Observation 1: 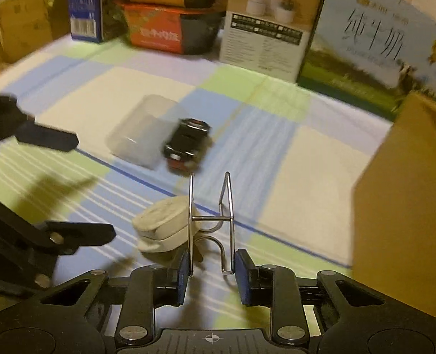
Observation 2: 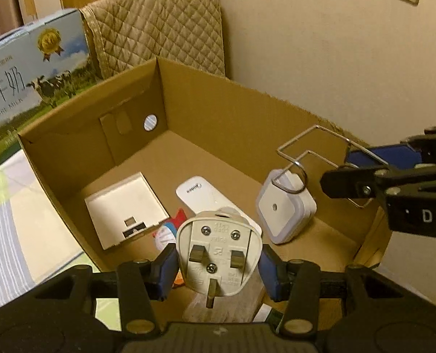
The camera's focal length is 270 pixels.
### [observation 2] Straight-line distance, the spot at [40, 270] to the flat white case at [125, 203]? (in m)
0.142 meters.

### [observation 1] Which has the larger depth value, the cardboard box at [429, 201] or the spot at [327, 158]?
The spot at [327, 158].

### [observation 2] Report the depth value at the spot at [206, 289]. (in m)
0.140 meters.

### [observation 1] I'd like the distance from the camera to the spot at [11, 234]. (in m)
0.094 meters.

